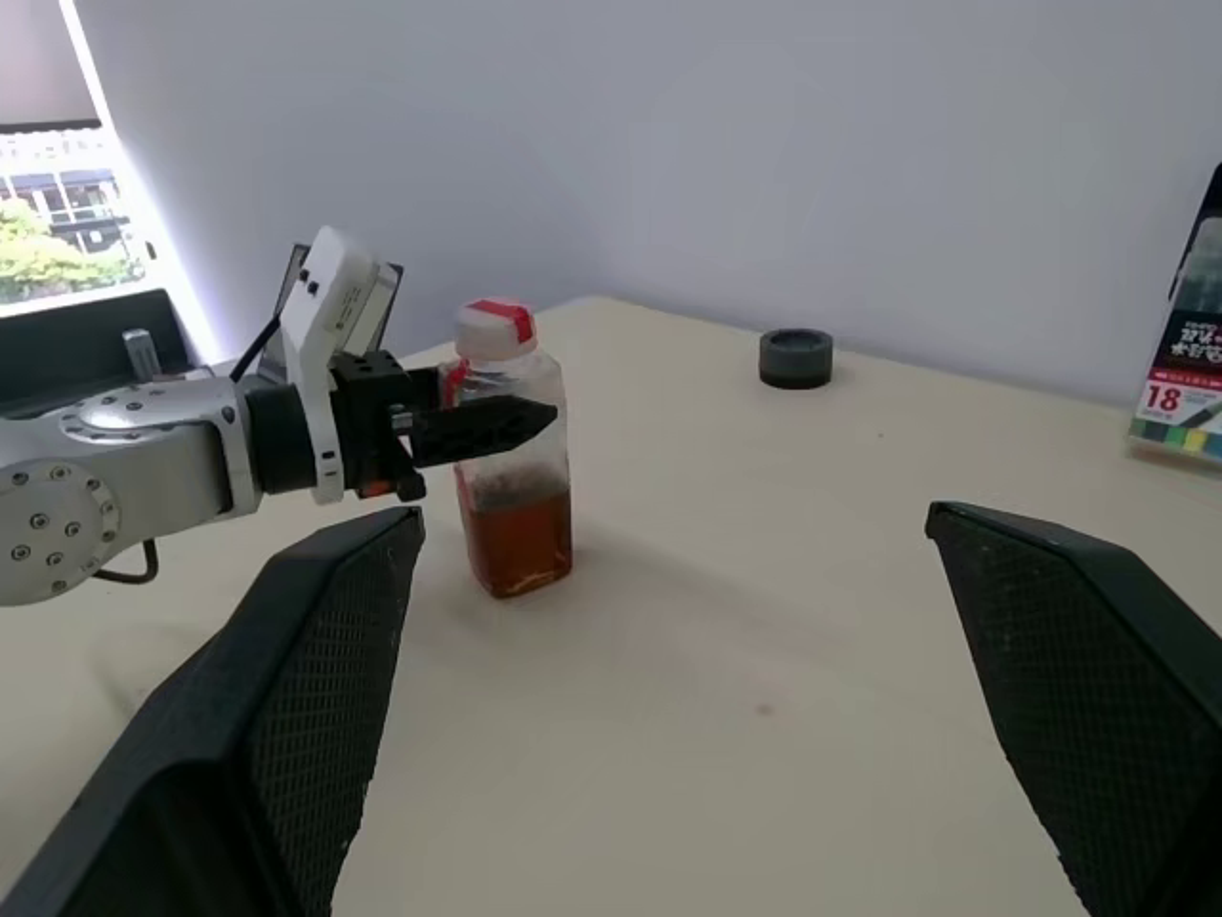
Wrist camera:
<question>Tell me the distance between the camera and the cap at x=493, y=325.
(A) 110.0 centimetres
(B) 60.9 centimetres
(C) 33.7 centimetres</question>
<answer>C</answer>
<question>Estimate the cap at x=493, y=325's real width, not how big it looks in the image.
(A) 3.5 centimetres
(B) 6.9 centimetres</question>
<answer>A</answer>
